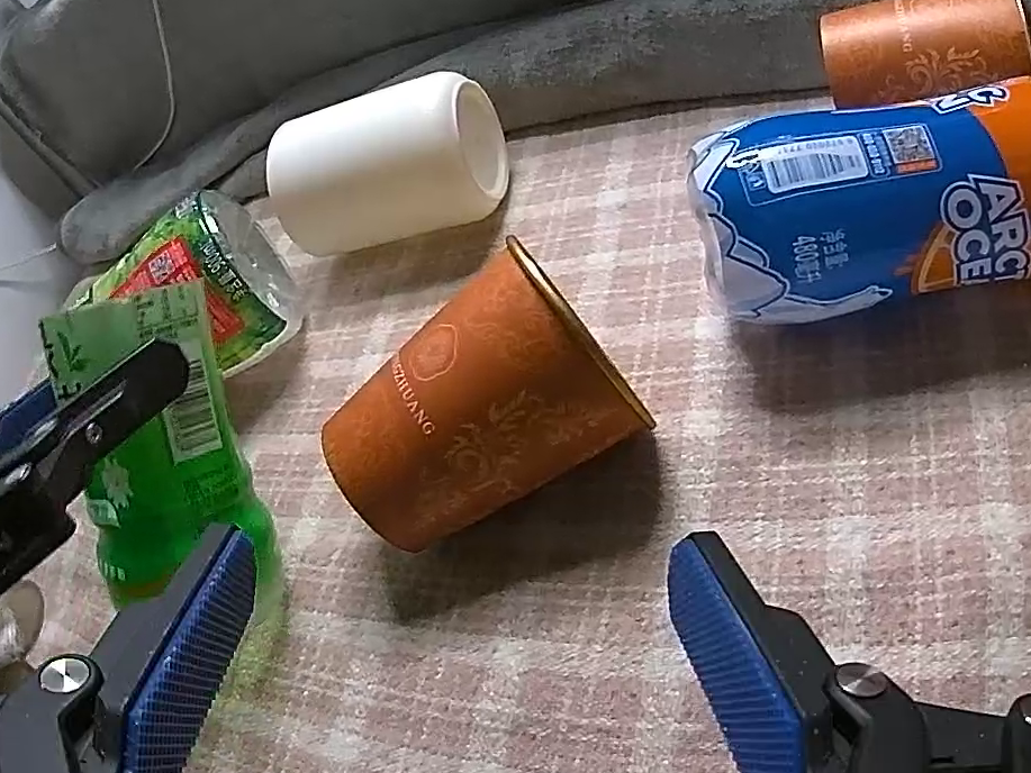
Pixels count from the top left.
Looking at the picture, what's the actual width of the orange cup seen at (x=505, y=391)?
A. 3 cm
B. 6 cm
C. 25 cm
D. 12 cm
B
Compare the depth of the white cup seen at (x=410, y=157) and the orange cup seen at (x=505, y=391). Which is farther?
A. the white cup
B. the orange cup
A
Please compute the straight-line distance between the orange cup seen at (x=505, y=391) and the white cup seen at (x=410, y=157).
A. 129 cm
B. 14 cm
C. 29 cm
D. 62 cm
B
